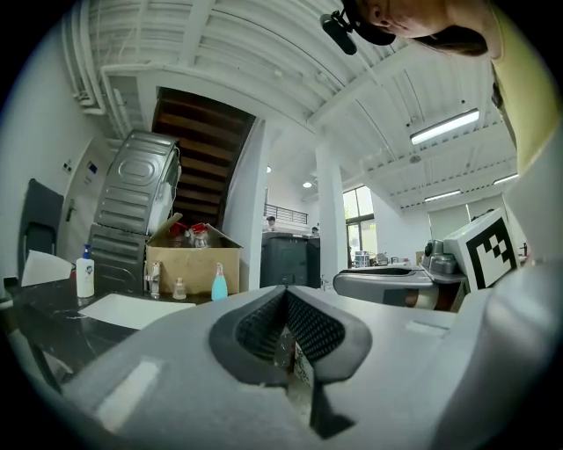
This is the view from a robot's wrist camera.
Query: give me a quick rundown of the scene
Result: It's a wide fisheye view of a bright indoor workspace with white walls and a white beamed ceiling. A dark table on the left holds bottles, a sheet of paper and a cardboard box, with a staircase behind it. A person in a yellow top leans in at the upper right, and dark gripper jaws are in the foreground.
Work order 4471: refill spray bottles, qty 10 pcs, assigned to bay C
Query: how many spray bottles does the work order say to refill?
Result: 10 pcs
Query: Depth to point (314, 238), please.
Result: approx. 1.7 m
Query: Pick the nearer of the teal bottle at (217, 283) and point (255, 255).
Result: the teal bottle at (217, 283)
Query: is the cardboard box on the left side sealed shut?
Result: No, its flaps are open and there's stuff sticking out of the top.
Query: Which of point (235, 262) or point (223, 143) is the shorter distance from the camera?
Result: point (235, 262)
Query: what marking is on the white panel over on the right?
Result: a black and white square fiducial-style pattern
